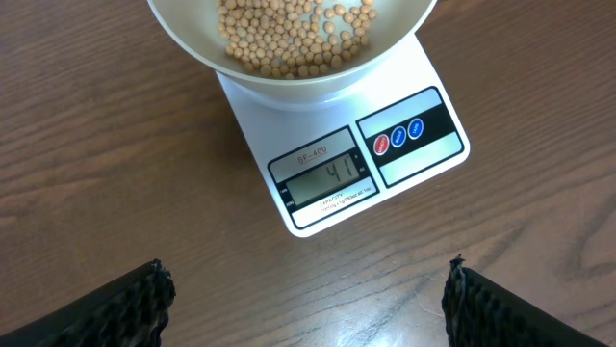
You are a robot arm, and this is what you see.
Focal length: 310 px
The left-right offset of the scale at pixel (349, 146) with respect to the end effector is 3.0 cm right.
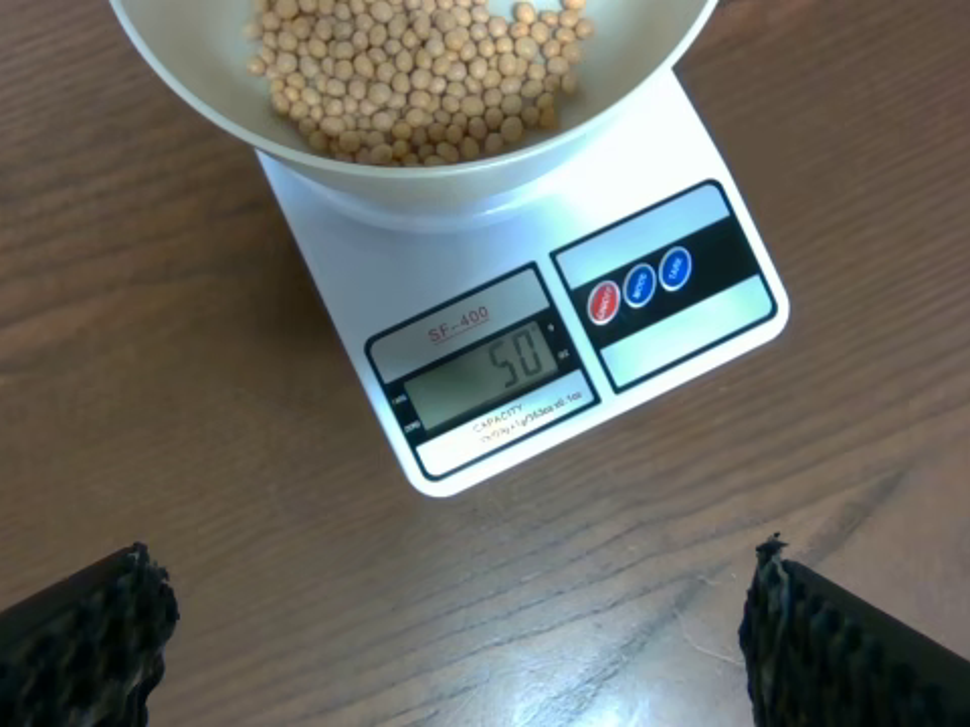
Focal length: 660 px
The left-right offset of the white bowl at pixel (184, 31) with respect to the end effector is 8.0 cm left.
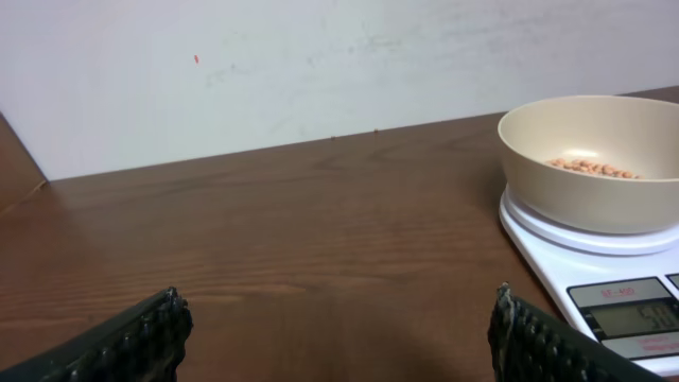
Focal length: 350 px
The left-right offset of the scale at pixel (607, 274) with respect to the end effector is 20.3 cm right.
